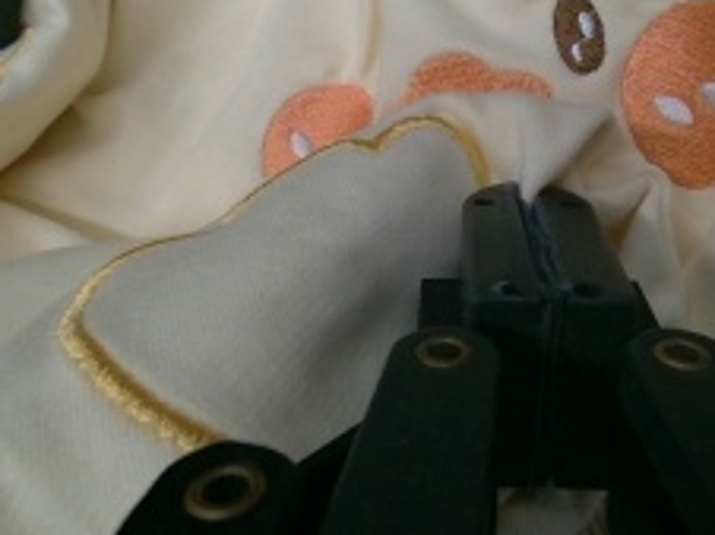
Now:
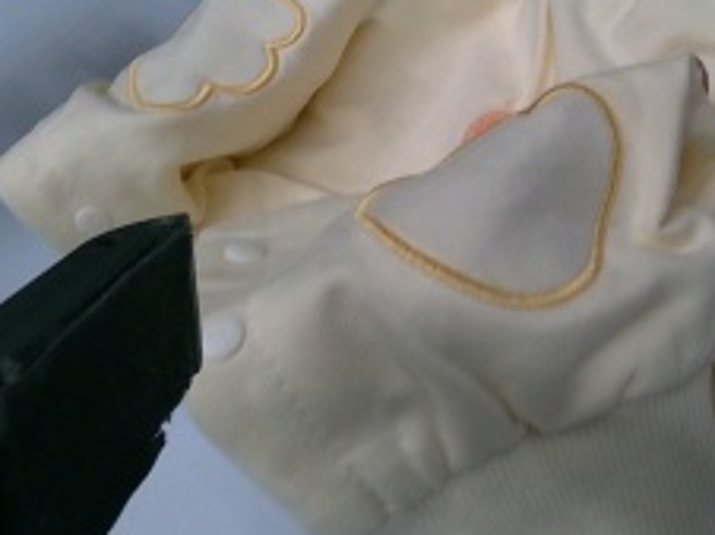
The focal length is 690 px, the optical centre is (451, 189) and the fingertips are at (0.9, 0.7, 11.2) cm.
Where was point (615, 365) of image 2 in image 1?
out of view
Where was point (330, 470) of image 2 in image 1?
out of view
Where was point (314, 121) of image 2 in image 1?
[72, 120]
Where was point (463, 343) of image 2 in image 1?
out of view
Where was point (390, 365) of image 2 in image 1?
out of view
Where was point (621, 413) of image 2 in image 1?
out of view
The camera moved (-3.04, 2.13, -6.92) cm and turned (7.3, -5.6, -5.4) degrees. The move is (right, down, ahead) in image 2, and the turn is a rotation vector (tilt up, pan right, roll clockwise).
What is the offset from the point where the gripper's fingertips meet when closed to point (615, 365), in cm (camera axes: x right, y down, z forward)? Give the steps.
Same point in image 1: out of view, so can't triangulate
Estimated depth ≈ 13.4 cm
Right of the camera = (x − centre x) × depth / focal length = (615 − 451) × 13.4 / 690 = 3.2 cm
Down from the camera = (y − centre y) × depth / focal length = (365 − 189) × 13.4 / 690 = 3.4 cm
Offset = (right, down, depth) − fingertips = (3.2, 3.4, 13.4) − (0.9, 0.7, 11.2) = (2.3, 2.7, 2.2) cm
Between the fingers? no
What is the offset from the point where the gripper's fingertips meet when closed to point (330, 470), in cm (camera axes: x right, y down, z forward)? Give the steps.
Same point in image 1: out of view, so can't triangulate
Estimated depth ≈ 13.5 cm
Right of the camera = (x − centre x) × depth / focal length = (330 − 451) × 13.5 / 690 = -2.4 cm
Down from the camera = (y − centre y) × depth / focal length = (470 − 189) × 13.5 / 690 = 5.5 cm
Offset = (right, down, depth) − fingertips = (-2.4, 5.5, 13.5) − (0.9, 0.7, 11.2) = (-3.3, 4.8, 2.3) cm
Between the fingers? no
